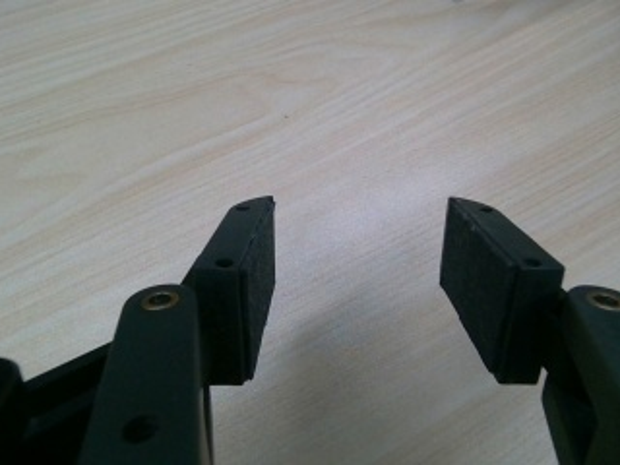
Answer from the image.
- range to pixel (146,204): 154 mm
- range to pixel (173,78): 184 mm
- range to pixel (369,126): 163 mm
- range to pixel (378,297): 131 mm
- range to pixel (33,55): 198 mm
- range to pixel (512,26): 185 mm
